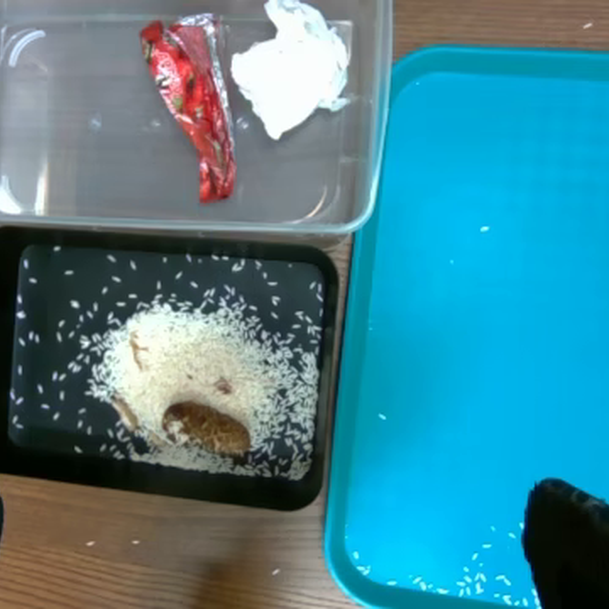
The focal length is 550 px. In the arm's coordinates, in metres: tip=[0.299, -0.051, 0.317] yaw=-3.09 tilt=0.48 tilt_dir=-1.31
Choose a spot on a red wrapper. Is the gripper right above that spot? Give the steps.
Red wrapper: at (180, 48)
Going straight down, the gripper lands at: (309, 355)
Offset right in the image: about -0.094 m
Offset up in the image: about 0.223 m
Image right, in the arm's axes = (cos(yaw), sin(yaw)) = (cos(-3.09), sin(-3.09)) = (-0.999, -0.052)
Image up, in the arm's axes = (-sin(yaw), cos(yaw)) = (0.052, -0.999)
Move = offset right * image right + offset up * image up = -0.094 * (-0.999, -0.052) + 0.223 * (0.052, -0.999) = (0.106, -0.218) m
Goal = tip + move = (0.299, -0.051) + (0.106, -0.218) = (0.405, -0.269) m
Length of the move = sqrt(0.106^2 + (-0.218)^2) = 0.242 m
Lined up (within 0.02 m)? 0.242 >= 0.02, so no
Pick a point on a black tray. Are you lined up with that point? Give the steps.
Black tray: at (48, 450)
Going straight down, the gripper lands at: (309, 355)
Offset right in the image: about -0.209 m
Offset up in the image: about -0.080 m
Image right, in the arm's axes = (cos(yaw), sin(yaw)) = (cos(-3.09), sin(-3.09)) = (-0.999, -0.052)
Image up, in the arm's axes = (-sin(yaw), cos(yaw)) = (0.052, -0.999)
Move = offset right * image right + offset up * image up = -0.209 * (-0.999, -0.052) + (-0.080) * (0.052, -0.999) = (0.205, 0.091) m
Goal = tip + move = (0.299, -0.051) + (0.205, 0.091) = (0.504, 0.040) m
Length of the move = sqrt(0.205^2 + 0.091^2) = 0.224 m
Lined up (within 0.02 m)? 0.224 >= 0.02, so no
